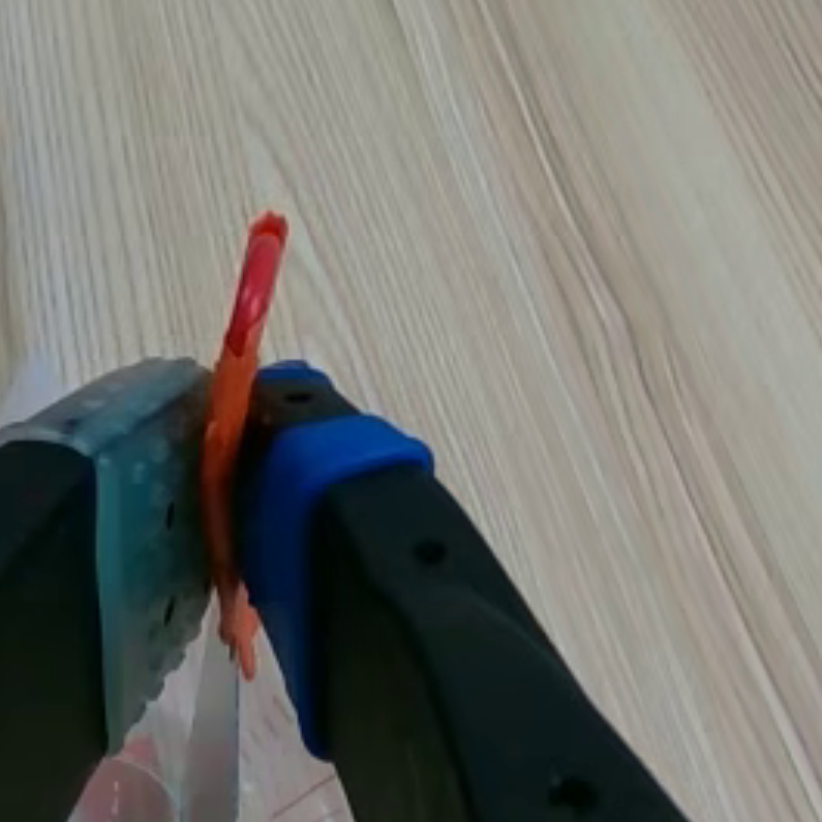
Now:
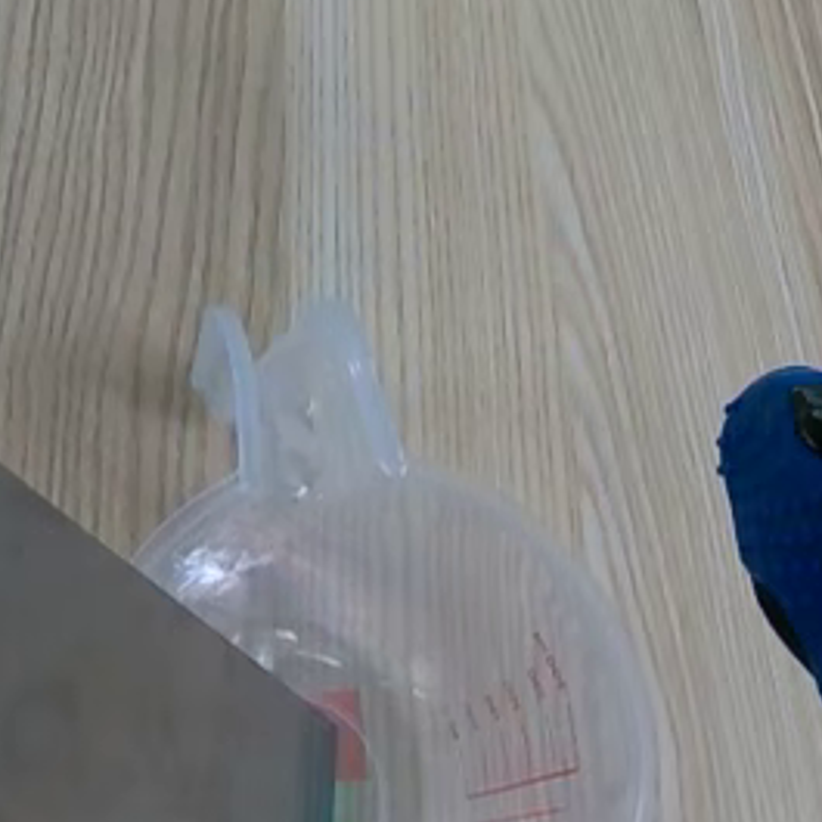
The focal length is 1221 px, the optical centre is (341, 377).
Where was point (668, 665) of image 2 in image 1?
hidden
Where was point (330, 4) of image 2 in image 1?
[32, 67]
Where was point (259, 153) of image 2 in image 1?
out of view
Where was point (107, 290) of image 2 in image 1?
out of view
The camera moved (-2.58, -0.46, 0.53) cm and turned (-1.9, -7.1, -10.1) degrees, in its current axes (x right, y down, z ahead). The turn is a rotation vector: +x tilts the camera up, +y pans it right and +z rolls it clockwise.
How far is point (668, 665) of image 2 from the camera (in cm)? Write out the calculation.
In image 1: hidden, so can't triangulate
Estimated depth ≈ 29.6 cm
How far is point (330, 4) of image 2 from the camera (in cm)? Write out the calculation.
In image 1: (32, 67)
Lens distortion: small
Without the rotation = (32, 67) rotated by (1.9, 7.1, 10.1) degrees = (247, -5)
Parallax in x = 247 - 330 = -83 px
Pixels from centre = 247 - 341 = -94 px
Depth = (focal length · move right - pixels from centre · move ahead) / parallax = (1221 · (-2.58) - (-94) · 0.53) / (-83) = (-3150.18 - (-49.82)) / (-83) = -3100.36 / (-83) = 37.4 cm
